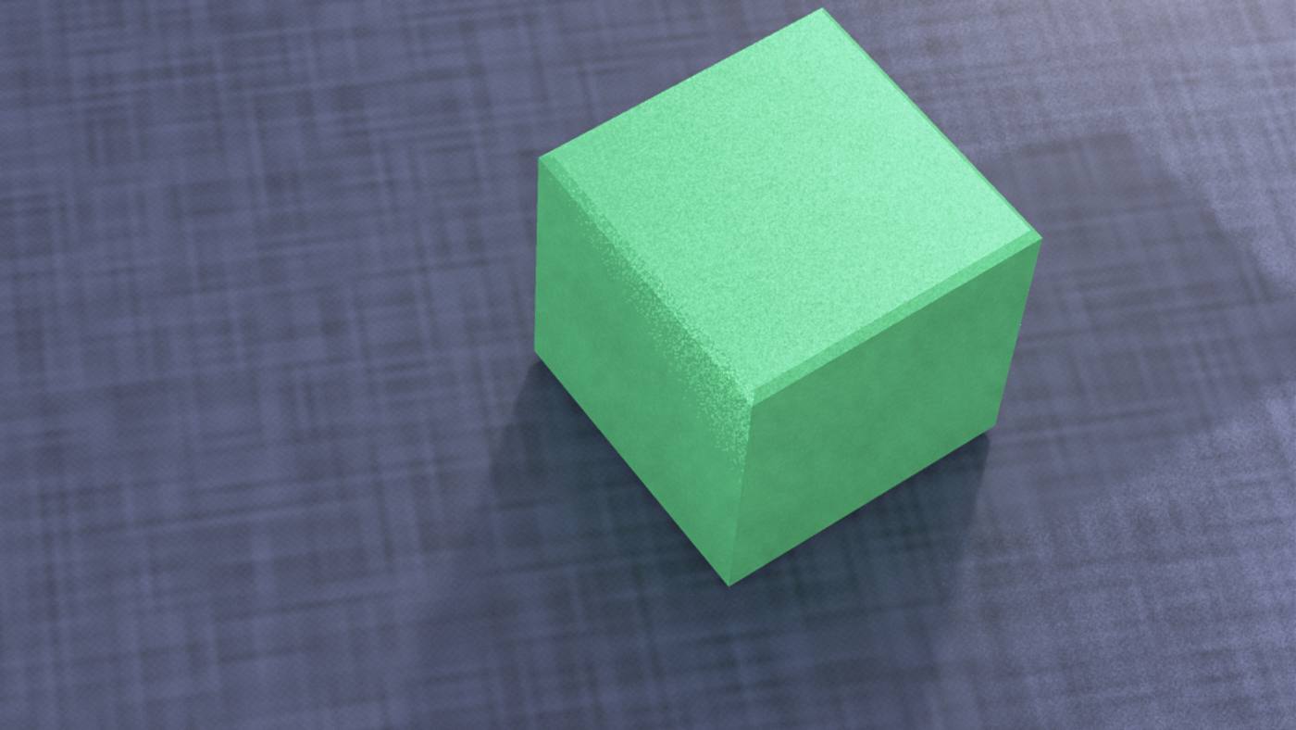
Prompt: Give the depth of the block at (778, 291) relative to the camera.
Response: ~0.375m

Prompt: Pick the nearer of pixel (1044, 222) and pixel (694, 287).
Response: Pixel (694, 287)

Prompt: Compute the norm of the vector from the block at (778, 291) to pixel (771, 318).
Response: ~0.004m

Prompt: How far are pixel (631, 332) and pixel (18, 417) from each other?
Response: ~0.089m

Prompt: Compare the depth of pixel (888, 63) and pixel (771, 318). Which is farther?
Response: Pixel (888, 63)

